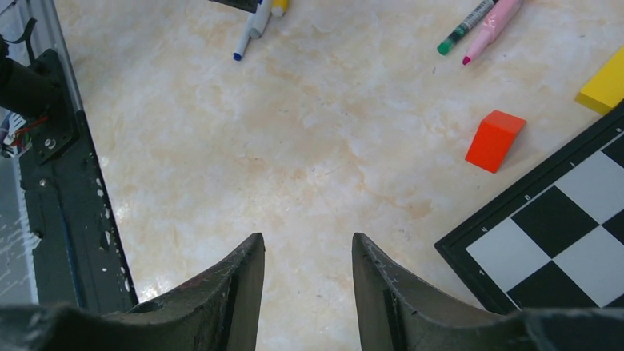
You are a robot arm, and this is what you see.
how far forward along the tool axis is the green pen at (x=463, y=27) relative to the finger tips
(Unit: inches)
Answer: 8.7 inches
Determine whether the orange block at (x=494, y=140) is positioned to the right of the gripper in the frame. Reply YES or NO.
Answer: YES
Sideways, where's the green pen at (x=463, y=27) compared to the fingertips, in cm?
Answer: 13.0 centimeters to the right
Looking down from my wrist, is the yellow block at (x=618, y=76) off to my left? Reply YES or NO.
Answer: NO
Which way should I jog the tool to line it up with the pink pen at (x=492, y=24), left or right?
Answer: right
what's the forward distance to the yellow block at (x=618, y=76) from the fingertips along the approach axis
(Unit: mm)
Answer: 137 millimeters
